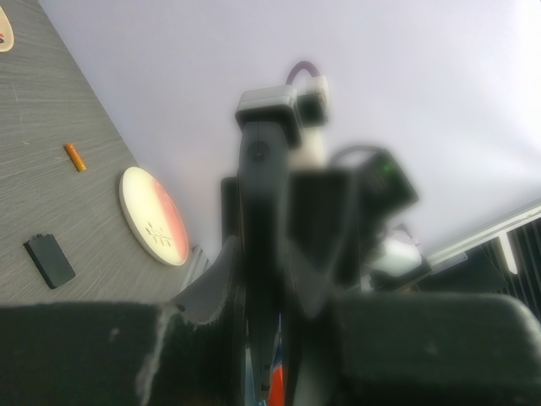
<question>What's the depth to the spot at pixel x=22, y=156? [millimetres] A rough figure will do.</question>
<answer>391</answer>
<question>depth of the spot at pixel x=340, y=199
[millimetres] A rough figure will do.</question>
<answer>205</answer>
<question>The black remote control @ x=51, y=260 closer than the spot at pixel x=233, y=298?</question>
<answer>no</answer>
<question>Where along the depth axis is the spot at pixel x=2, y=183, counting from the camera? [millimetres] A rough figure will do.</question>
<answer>346</answer>
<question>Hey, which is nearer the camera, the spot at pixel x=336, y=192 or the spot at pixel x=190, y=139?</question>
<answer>spot at pixel x=336, y=192</answer>
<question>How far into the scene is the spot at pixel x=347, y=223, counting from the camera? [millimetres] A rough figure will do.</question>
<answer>205</answer>
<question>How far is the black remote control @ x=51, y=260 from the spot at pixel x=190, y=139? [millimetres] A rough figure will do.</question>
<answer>435</answer>
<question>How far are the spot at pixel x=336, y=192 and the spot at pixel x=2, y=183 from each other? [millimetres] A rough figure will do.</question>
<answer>354</answer>
